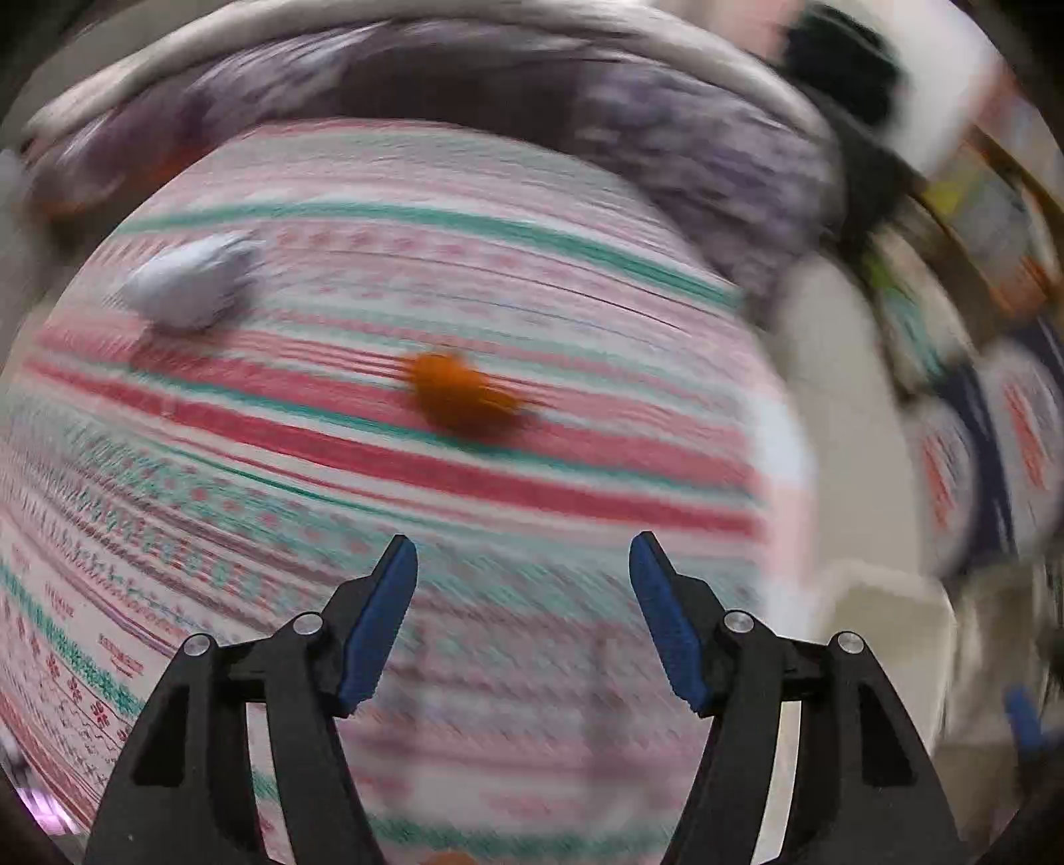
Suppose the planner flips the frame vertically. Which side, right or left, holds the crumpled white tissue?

left

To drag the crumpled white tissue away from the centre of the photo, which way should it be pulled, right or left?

left

